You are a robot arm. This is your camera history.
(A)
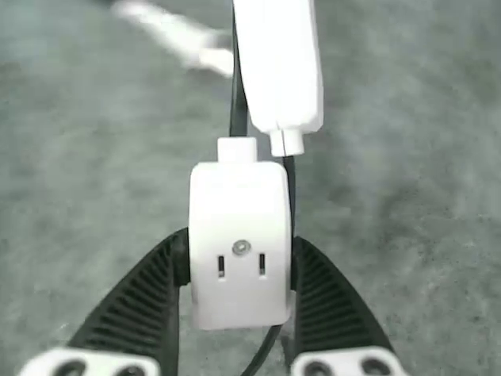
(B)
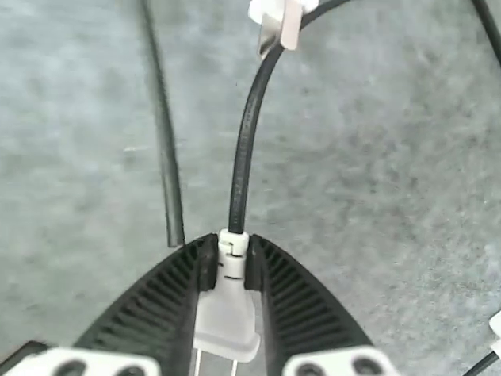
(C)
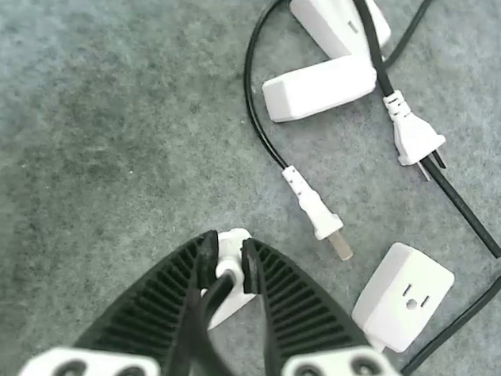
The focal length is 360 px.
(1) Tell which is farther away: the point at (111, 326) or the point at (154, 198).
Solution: The point at (154, 198).
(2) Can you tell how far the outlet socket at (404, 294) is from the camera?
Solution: About 18.1cm.
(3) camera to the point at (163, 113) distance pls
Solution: About 18.0cm.
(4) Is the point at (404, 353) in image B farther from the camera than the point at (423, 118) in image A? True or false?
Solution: True.
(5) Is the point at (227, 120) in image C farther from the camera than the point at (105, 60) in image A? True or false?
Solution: True.
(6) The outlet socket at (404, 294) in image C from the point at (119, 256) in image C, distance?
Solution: About 14.0cm.
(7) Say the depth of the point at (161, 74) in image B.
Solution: About 15.2cm.
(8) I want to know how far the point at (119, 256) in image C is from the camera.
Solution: About 17.1cm.
